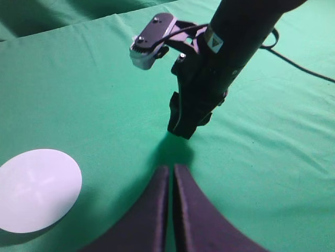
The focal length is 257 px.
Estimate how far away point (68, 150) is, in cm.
39.5
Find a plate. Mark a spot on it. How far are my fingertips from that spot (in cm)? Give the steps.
Where the fingertips would meet: at (172, 184), depth ~ 12.0 cm
Plate: at (36, 189), depth ~ 34.7 cm
Ahead = object depth - fingertip depth = 34.7 - 12.0 = 22.7 cm
Right of the fingertips ~ -17.7 cm
Down from the fingertips ~ 6.6 cm
Straight-line distance = sqrt(ahead**2 + right**2 + down**2) = sqrt(22.7**2 + (-17.7)**2 + 6.6**2) = 29.5 cm
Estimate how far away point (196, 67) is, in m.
0.267
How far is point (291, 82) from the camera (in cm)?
47.6
